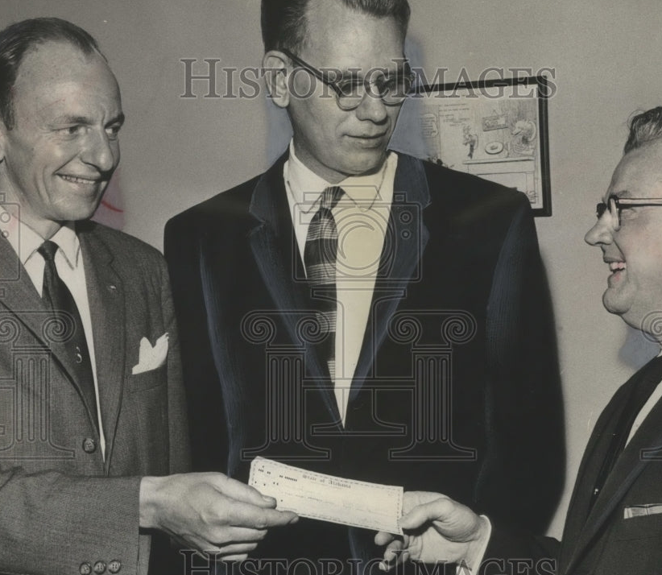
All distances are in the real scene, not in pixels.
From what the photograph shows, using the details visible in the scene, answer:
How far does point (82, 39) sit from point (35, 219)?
1.56 feet

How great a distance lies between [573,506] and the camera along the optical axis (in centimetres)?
235

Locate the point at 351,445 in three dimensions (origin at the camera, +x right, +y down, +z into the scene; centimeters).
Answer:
(5, 39, 237)

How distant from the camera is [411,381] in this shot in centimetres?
238

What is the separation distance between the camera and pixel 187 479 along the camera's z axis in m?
2.36

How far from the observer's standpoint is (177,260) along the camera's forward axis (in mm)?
2473

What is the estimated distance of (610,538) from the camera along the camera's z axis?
87.3 inches

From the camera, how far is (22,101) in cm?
241

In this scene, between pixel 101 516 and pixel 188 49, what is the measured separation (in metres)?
1.18

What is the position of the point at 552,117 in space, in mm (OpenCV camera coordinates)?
(560, -430, 2421)

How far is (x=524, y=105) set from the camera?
2421 mm

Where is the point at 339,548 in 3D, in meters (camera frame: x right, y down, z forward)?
(0.02, 0.64, 2.37)

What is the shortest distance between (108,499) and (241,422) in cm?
36

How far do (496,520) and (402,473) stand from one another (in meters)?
0.26

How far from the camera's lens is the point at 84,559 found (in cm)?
230

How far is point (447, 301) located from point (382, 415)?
1.06ft

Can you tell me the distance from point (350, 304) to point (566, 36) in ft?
2.86

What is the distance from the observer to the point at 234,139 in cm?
248
